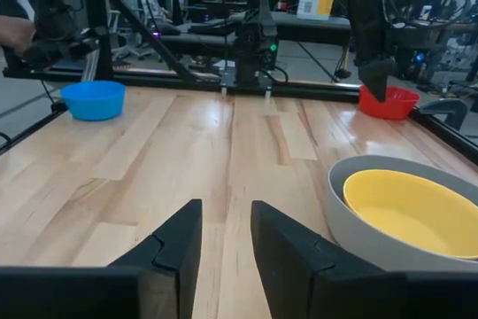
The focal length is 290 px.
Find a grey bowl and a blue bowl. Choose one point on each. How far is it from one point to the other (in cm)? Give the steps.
Grey bowl: pixel (366, 239), depth ≈ 23.9 cm
Blue bowl: pixel (94, 99), depth ≈ 50.4 cm
Difference across the image ≈ 37.4 cm
Depth difference = 50.4 - 23.9 = 26.5 cm
Total distance = √(difference across the image² + depth difference²) = √(37.4² + 26.5²) = 45.8 cm
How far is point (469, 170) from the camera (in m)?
0.437
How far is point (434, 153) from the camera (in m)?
0.477
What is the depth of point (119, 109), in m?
0.552
